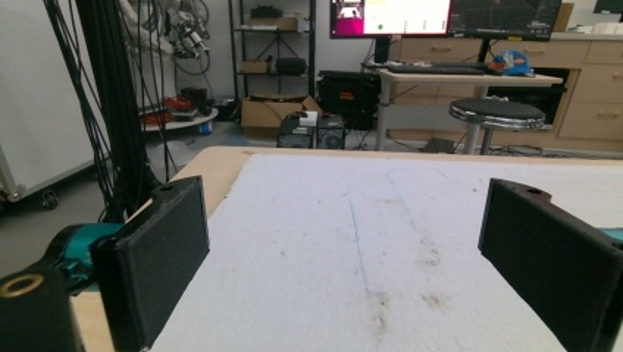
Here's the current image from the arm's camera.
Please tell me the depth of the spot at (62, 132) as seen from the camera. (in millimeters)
1708mm
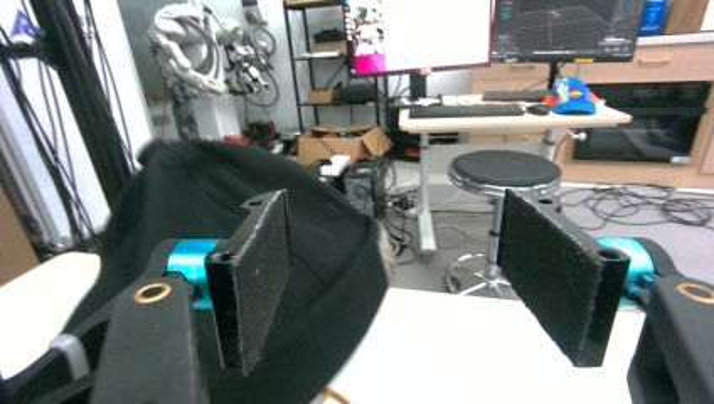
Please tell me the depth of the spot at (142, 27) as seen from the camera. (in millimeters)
2598mm
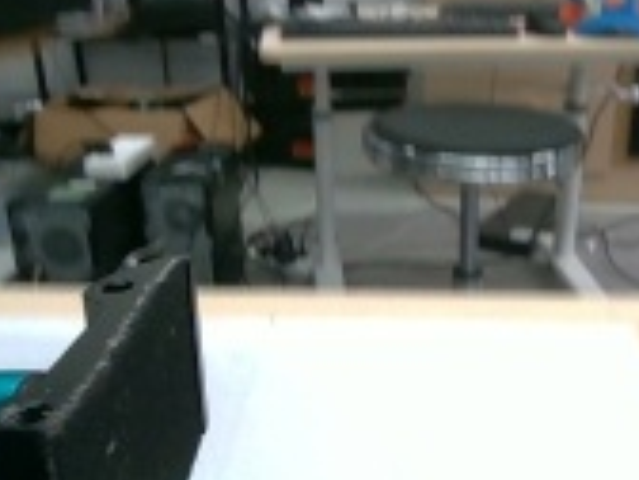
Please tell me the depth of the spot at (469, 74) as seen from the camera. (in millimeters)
2504mm
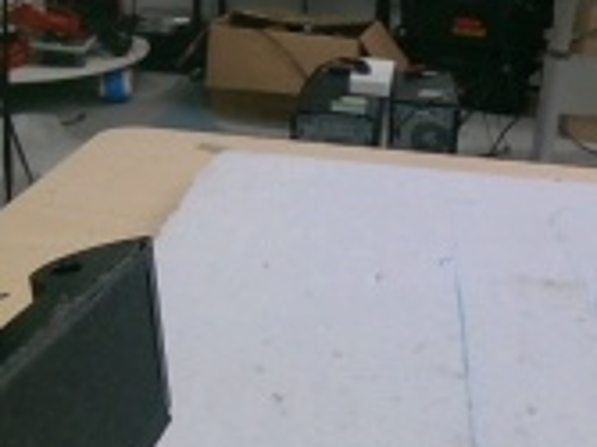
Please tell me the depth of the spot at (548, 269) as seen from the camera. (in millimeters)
336mm
